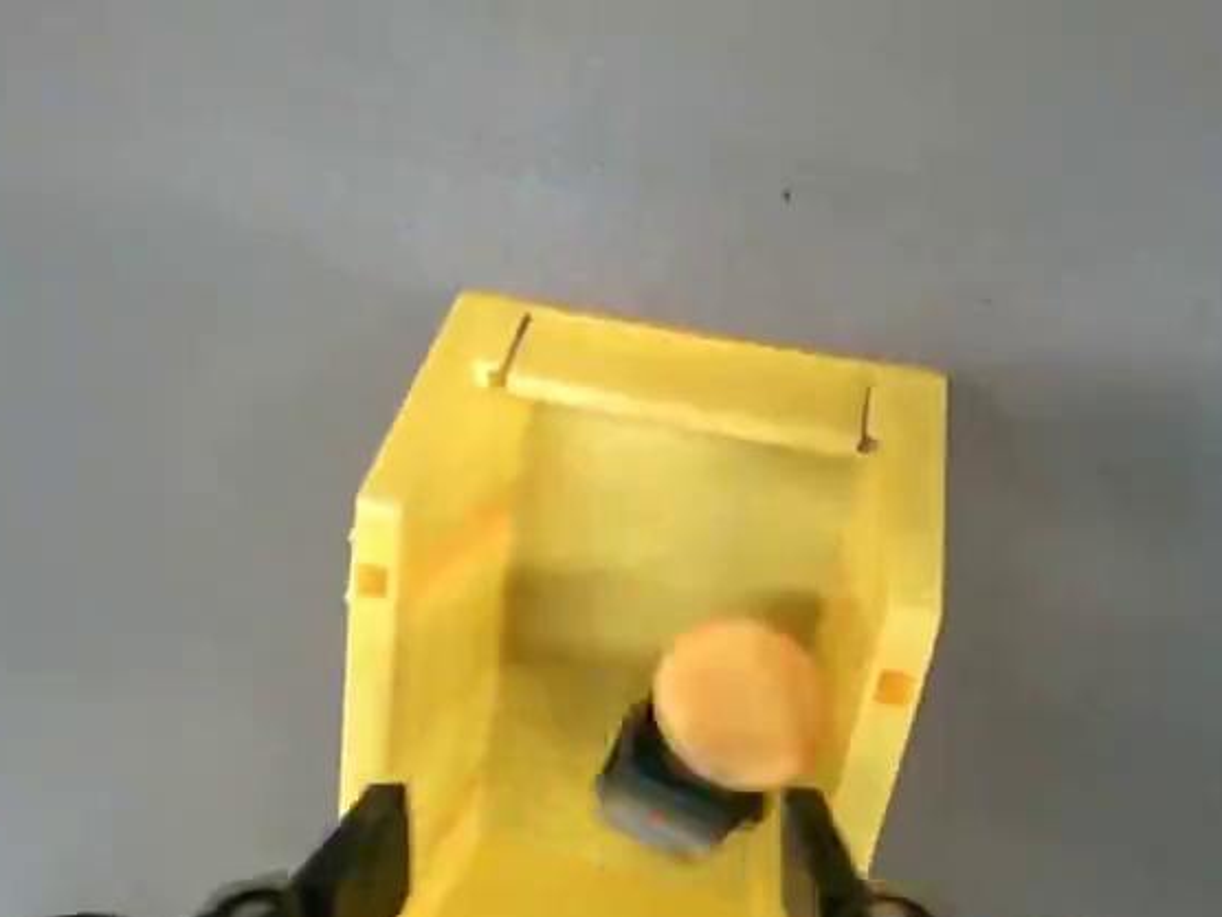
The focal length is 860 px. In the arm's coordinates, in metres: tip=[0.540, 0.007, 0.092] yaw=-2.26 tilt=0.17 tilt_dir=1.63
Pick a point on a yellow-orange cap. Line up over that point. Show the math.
Yellow-orange cap: pixel (726, 715)
Going straight down, the gripper lands at: (656, 647)
Gap right in the picture ≈ 0.021 m
Gap up in the picture ≈ -0.001 m
Picture right, in the arm's axes = (cos(yaw), sin(yaw)) = (cos(-2.26), sin(-2.26)) = (-0.636, -0.772)
Picture up, in the arm's axes = (-sin(yaw), cos(yaw)) = (0.772, -0.636)
Move = gap right · picture right + gap up · picture up = 0.021 · (-0.636, -0.772) + (-0.001) · (0.772, -0.636) = (-0.014, -0.016) m
Goal = tip + move = (0.540, 0.007) + (-0.014, -0.016) = (0.526, -0.009) m
Length of the move = √((-0.014)² + (-0.016)²) = 0.021 m
Lined up before moving (within 0.02 m)? 0.021 ≥ 0.02, so no
